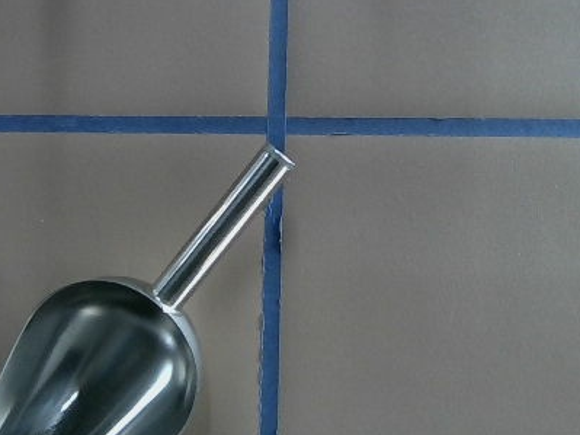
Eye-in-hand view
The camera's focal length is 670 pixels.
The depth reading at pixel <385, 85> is 15.0 inches.
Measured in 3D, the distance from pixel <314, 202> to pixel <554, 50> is 6.2 inches.
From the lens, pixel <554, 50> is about 15.0 inches away.
